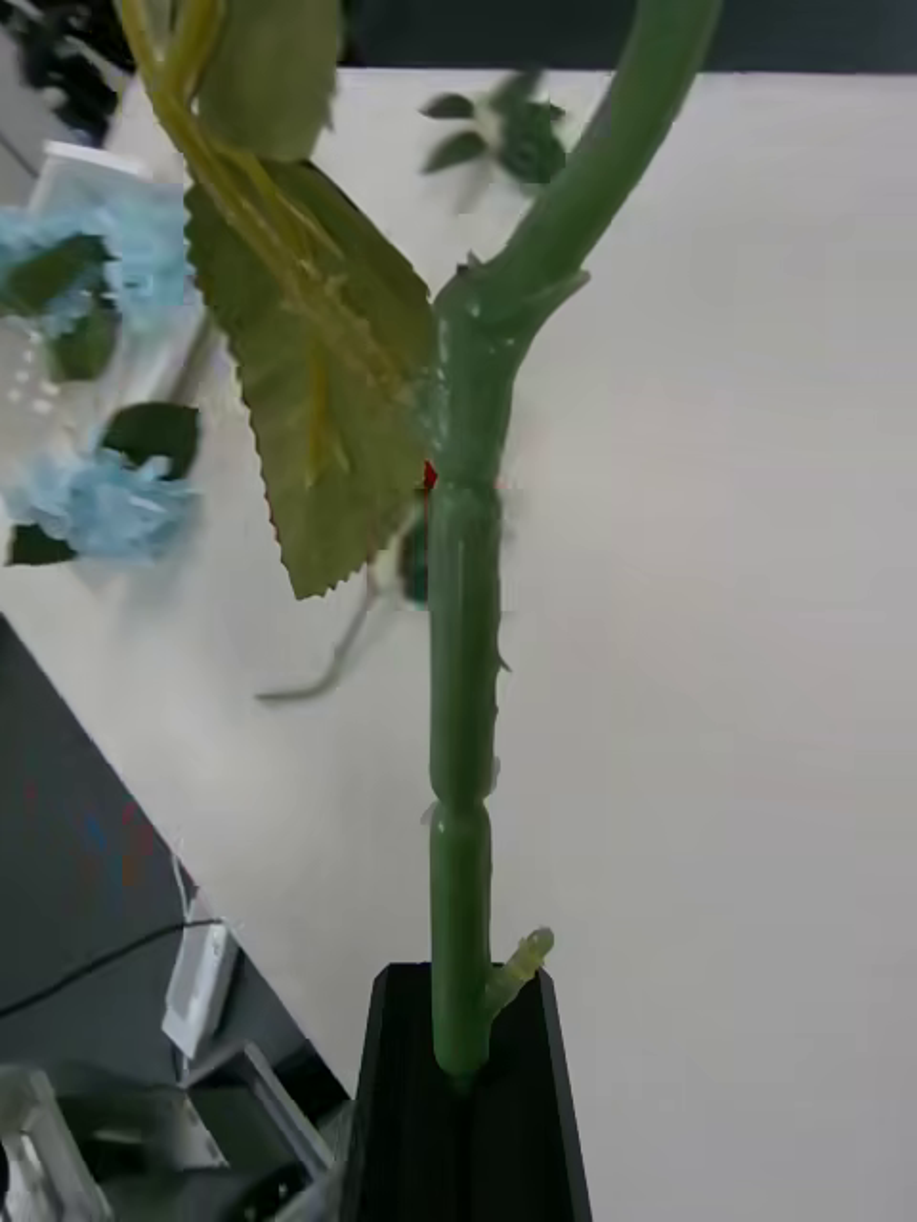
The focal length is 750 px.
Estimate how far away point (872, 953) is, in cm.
35.4
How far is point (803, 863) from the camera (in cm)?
37.8
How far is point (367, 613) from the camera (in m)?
0.58
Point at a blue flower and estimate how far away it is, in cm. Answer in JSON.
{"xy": [100, 503], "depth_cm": 68.3}
